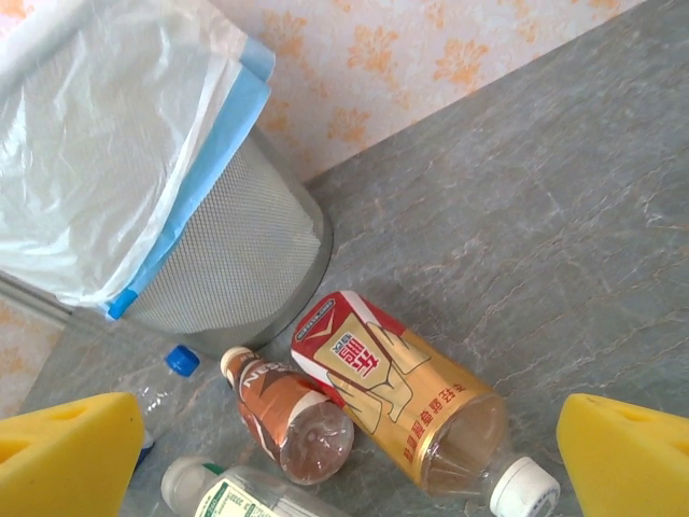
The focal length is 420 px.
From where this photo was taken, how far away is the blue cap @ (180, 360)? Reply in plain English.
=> Approximately 404 mm.
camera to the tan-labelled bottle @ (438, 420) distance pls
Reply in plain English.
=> The camera is 204 mm from the tan-labelled bottle @ (438, 420).
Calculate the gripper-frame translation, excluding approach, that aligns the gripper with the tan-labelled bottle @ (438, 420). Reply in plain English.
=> Slide 43 mm right and 89 mm down.
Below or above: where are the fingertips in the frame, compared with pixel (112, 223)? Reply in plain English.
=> In the frame, the fingertips are below pixel (112, 223).
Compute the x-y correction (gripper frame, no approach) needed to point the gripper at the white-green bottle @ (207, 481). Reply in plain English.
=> The in-plane displacement from the gripper axis to the white-green bottle @ (207, 481) amounts to 100 mm left and 198 mm down.
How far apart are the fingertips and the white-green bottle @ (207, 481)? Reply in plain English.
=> About 254 mm.
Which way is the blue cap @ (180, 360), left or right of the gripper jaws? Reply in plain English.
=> Left, as far as I can tell.
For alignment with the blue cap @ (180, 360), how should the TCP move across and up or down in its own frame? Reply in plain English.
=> In the gripper's own frame, pointing the fingers straight at the blue cap @ (180, 360) calls for a shift of 163 mm left and 195 mm down.
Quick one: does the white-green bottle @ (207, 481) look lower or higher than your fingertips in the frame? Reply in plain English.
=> The white-green bottle @ (207, 481) is lower in the frame.
